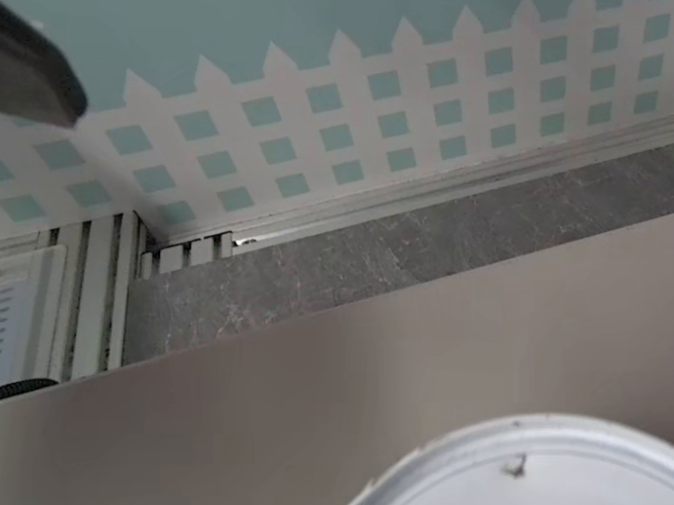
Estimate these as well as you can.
Input: What's the z-distance of pixel (x=404, y=205) from the camera in cm? Reply in plain English.
Output: Estimated at 72.3 centimetres.
Input: Tell me how far it is between pixel (x=404, y=205) and pixel (x=312, y=459). [cm] Reply in plain English.
Output: Approximately 55.9 centimetres.
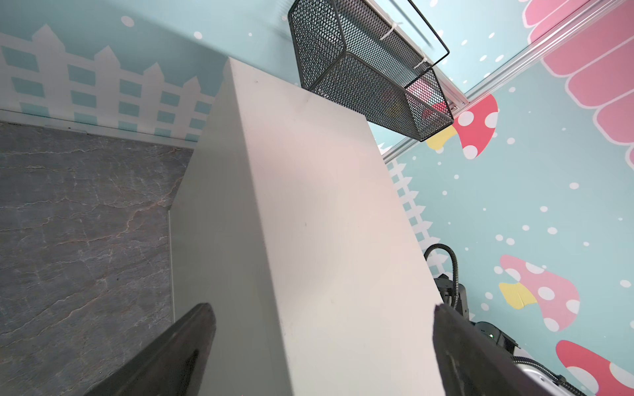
Input: What's the z-distance of pixel (x=152, y=42) from the camera in cm? Reply in plain English.
Output: Estimated at 35.1 centimetres.
Input: Tell me how far it is between pixel (x=534, y=188) and pixel (x=479, y=274). [cm] Reply in plain English.
Output: Approximately 29.0 centimetres.
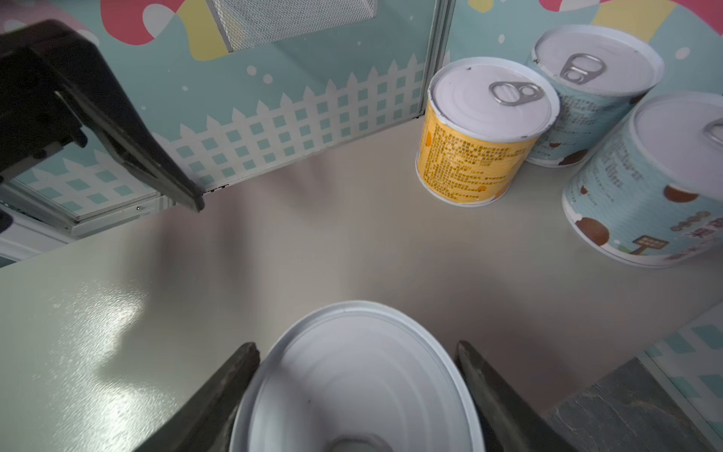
Input: What's the z-distance of pixel (x=653, y=272) from the camera in cm? Reply in plain English.
Output: Estimated at 15.5 centimetres.
Input: Tell me how far it is between pixel (x=653, y=272) and pixel (x=549, y=69). [cm] Reply in plain English.
Output: Approximately 13.5 centimetres.
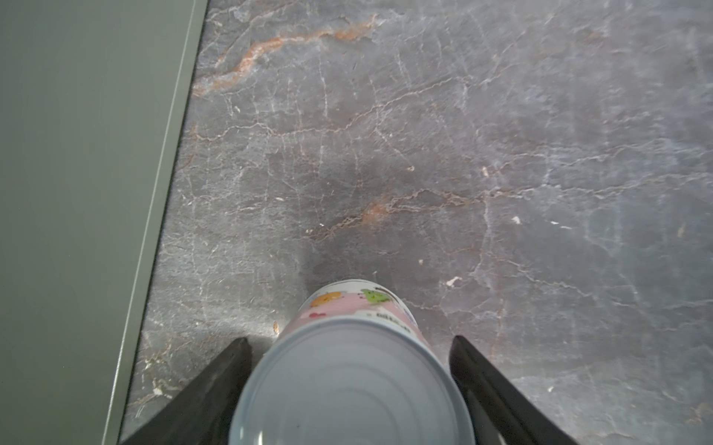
Input: What's the z-distance of pixel (x=567, y=105) from the camera in cm? Reply in plain English.
Output: Estimated at 13.9 centimetres.
Input: Tell me how far it is between pixel (x=274, y=267) and pixel (x=567, y=105). [cm] Reply in plain English.
Output: Approximately 18.5 centimetres.
